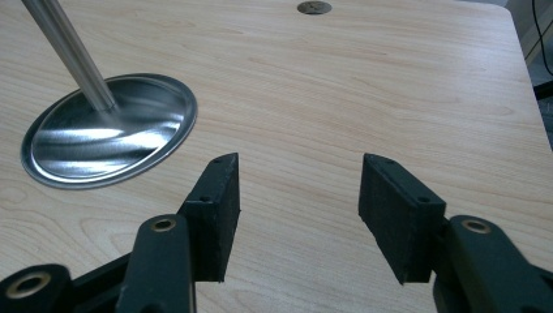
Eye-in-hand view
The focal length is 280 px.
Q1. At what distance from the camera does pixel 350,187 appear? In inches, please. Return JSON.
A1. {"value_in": 7.8}

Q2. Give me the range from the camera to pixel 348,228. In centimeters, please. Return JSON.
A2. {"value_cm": 17.9}

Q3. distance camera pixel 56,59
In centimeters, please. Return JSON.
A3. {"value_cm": 33.3}

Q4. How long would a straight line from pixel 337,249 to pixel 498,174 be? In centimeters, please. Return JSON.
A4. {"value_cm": 13.5}

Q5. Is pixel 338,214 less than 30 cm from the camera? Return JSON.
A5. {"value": true}

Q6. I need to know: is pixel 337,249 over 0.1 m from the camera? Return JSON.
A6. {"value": true}

